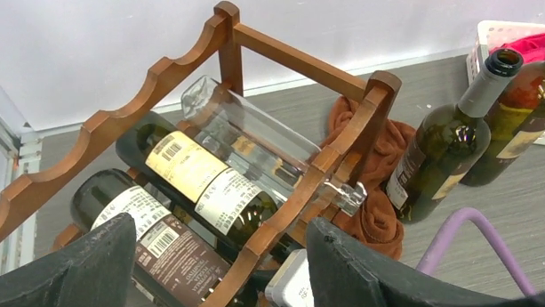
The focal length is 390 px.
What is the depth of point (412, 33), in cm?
72.3
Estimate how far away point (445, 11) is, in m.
0.694
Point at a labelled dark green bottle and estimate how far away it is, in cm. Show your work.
Location: (203, 185)
Edge pixels: (173, 202), (214, 155)
Apparent size = √((214 - 173)² + (202 - 155)²) = 62 px
True size ≈ 7.0 cm
Depth = focal length · true size / apparent size = 390 · 7.0 / 62 = 44.0 cm
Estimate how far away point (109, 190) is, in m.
0.395
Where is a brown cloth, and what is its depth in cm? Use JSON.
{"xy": [373, 225], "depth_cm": 54.0}
